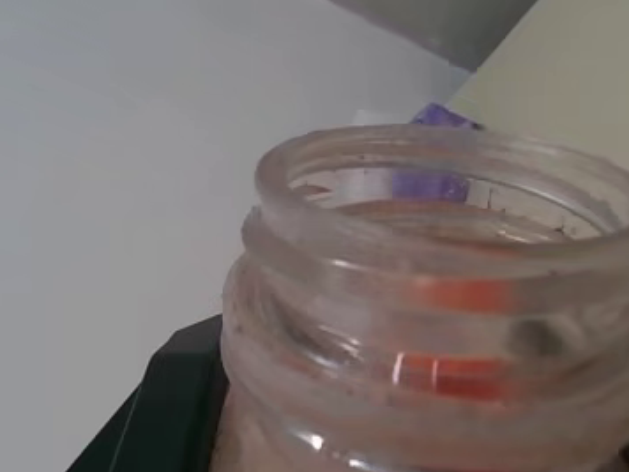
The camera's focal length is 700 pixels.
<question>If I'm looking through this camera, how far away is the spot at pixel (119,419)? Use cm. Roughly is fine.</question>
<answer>7 cm</answer>
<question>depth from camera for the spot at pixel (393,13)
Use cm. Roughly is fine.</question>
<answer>86 cm</answer>
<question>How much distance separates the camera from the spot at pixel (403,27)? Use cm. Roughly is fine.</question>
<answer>87 cm</answer>
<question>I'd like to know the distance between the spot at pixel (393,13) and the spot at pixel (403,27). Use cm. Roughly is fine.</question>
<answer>2 cm</answer>
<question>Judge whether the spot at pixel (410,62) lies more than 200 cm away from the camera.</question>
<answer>no</answer>
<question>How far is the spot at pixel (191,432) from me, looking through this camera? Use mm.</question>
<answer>66 mm</answer>
